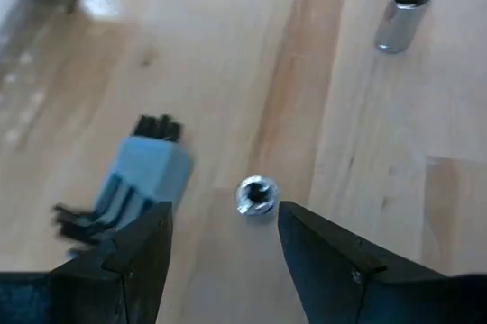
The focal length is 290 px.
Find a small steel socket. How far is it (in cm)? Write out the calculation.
Location: (255, 195)
Opposite edges: (235, 195), (277, 195)
Apparent size = 277 − 235 = 42 px
Actual size ≈ 1.7 cm
Depth = focal length × actual size / apparent size = 290 × 1.7 / 42 = 11.7 cm
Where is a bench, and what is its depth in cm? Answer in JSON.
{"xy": [363, 118], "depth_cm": 13.9}
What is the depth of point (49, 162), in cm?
17.7
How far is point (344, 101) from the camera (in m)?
0.144
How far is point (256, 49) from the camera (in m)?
0.170
